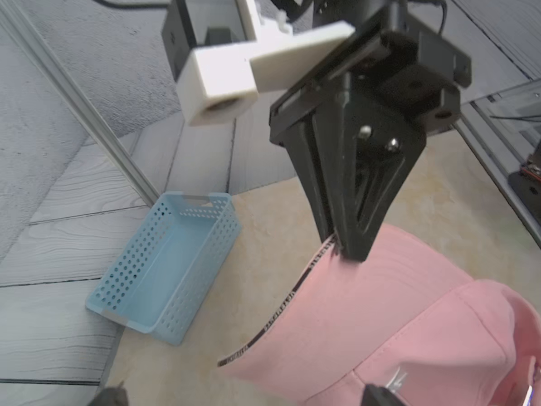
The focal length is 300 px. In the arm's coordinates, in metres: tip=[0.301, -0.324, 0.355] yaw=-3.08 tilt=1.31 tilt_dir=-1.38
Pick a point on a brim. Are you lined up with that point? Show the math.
Brim: at (391, 282)
Spot straight below the gripper: below the image
Offset right in the image ≈ 0.065 m
Offset up in the image ≈ 0.071 m
Image right, in the arm's axes = (cos(yaw), sin(yaw)) = (cos(-3.08), sin(-3.08)) = (-0.998, -0.062)
Image up, in the arm's axes = (-sin(yaw), cos(yaw)) = (0.062, -0.998)
Move = offset right * image right + offset up * image up = 0.065 * (-0.998, -0.062) + 0.071 * (0.062, -0.998) = (-0.060, -0.075) m
New position = tip + move = (0.301, -0.324) + (-0.060, -0.075) = (0.241, -0.399) m
Length of the move = sqrt((-0.060)^2 + (-0.075)^2) = 0.096 m
Lined up (within 0.02 m)? 0.096 >= 0.02, so no
